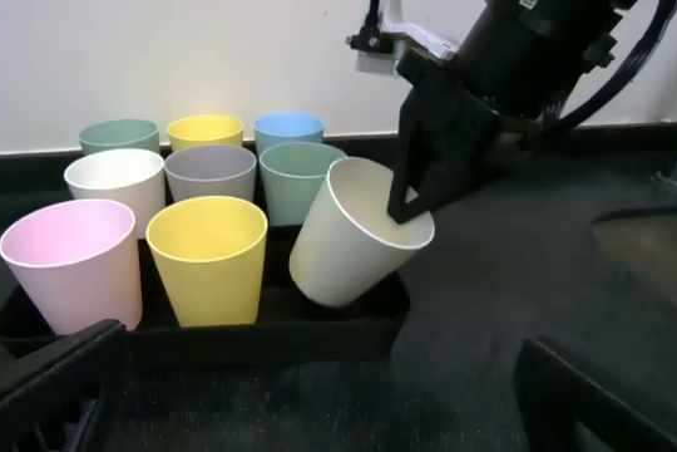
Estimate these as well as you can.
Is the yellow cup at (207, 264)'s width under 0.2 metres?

Yep.

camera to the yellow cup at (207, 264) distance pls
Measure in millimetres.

229 millimetres.

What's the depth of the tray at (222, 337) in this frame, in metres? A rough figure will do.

0.26 metres.

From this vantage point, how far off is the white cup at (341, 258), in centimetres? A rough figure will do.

25 centimetres.

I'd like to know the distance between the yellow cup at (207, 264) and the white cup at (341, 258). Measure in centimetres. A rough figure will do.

8 centimetres.

